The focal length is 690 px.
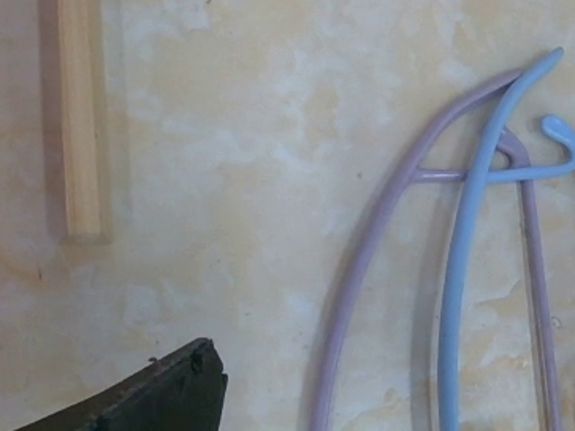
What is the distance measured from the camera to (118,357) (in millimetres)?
288

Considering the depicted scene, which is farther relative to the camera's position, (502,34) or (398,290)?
(502,34)

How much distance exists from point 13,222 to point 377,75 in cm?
16.7

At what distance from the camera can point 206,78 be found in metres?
0.317

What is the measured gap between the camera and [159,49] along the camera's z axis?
0.318 m

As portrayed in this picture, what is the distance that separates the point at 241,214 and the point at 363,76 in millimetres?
86

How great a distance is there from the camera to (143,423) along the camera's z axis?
0.363ft

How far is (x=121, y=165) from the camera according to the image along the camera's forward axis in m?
0.306

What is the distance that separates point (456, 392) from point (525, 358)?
0.044m

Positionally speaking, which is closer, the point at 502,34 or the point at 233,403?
the point at 233,403

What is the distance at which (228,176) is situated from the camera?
0.308 meters

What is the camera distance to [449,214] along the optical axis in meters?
0.312

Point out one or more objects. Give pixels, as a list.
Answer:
- light blue hanger [453,286]
- lavender hanger [338,316]

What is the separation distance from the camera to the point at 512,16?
33.8 cm

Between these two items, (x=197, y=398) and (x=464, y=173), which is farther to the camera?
(x=464, y=173)

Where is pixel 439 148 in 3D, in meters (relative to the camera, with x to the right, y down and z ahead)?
(0.072, -0.032, 0.319)

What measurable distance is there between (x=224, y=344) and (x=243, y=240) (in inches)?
1.77

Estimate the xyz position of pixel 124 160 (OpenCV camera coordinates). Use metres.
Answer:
(-0.066, -0.022, 0.307)
